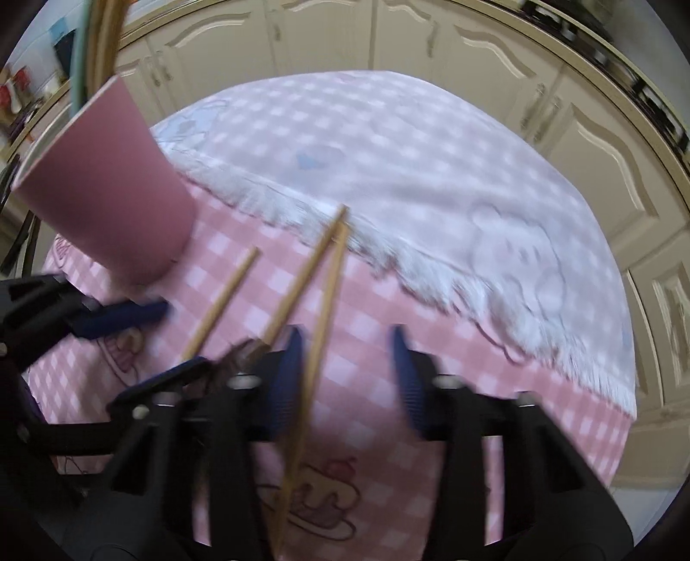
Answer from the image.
Estimate how far from the lens the spot at 241,392 is.
A) 0.073 m B) 0.131 m
A
Calculate the distance from the spot at 261,319 to the spot at 179,400.
A) 0.034 m B) 0.065 m C) 0.018 m
B
At what distance from the camera does the spot at 179,400 appear?
A) 0.069 m B) 0.141 m C) 0.098 m
A
Which one is more in the foreground, the spot at 423,238 or the spot at 444,46?
A) the spot at 423,238 B) the spot at 444,46
A
I need the actual distance from the spot at 444,46 to the spot at 241,111, not the on-screen one.
A) 0.750 m B) 0.369 m
A
How much farther off is the spot at 241,111 than the spot at 433,285?
A) 0.102 m B) 0.069 m
B
